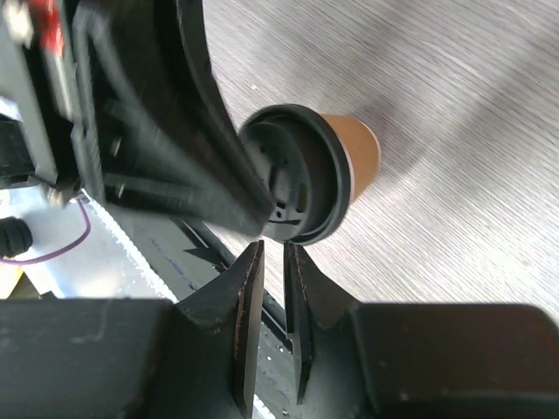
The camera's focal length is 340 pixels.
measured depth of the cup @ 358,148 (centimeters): 22
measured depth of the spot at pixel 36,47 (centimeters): 11
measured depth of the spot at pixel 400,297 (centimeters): 29
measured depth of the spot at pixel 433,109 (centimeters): 24
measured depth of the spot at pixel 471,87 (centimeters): 22
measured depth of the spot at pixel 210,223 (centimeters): 18
